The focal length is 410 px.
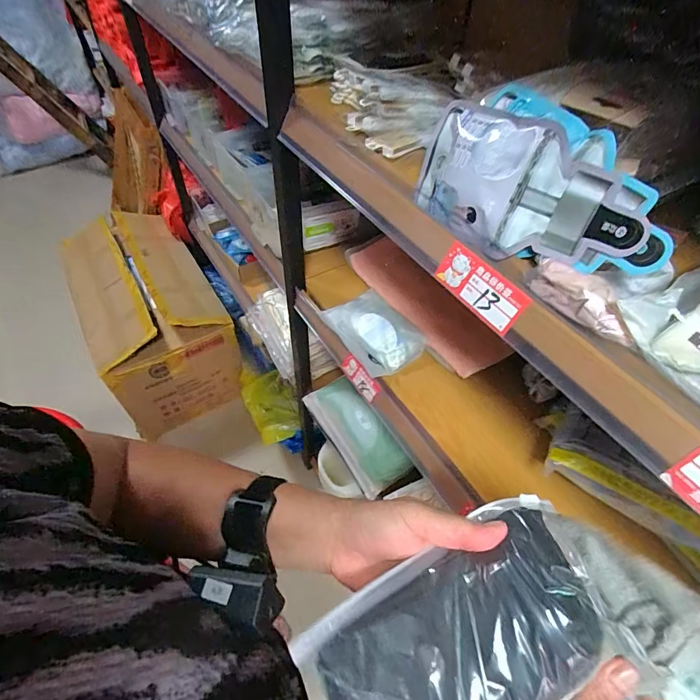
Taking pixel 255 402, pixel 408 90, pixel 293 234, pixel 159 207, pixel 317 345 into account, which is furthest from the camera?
pixel 159 207

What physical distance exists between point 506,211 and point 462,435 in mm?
372

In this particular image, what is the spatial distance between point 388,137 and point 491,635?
1.495ft

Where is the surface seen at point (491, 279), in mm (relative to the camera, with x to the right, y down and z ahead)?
(119, -59, 346)

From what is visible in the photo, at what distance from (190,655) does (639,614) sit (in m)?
0.264

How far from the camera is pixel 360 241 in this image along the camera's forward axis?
0.854 m

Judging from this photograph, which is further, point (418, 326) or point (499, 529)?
point (418, 326)

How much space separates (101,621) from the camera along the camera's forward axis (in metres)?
0.180

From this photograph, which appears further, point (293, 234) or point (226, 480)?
point (293, 234)

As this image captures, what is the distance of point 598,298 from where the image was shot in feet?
0.955

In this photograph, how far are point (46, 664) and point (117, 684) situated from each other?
0.098ft

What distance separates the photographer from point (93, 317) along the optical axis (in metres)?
1.444

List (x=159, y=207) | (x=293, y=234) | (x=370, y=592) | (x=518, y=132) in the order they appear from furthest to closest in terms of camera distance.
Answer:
(x=159, y=207)
(x=293, y=234)
(x=518, y=132)
(x=370, y=592)

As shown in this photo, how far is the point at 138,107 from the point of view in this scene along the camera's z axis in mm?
1769

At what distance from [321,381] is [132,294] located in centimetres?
76.1

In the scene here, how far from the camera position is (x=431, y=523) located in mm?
267

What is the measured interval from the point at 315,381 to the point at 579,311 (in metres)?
0.848

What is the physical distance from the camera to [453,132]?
0.356 m

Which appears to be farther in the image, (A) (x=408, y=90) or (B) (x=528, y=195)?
(A) (x=408, y=90)

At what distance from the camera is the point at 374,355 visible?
677 mm

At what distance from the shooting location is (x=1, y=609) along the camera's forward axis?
159 mm

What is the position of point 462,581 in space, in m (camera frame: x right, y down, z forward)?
(0.070, 0.144, 0.259)

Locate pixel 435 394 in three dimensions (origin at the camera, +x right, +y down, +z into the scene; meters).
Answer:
(0.134, 0.069, 0.645)
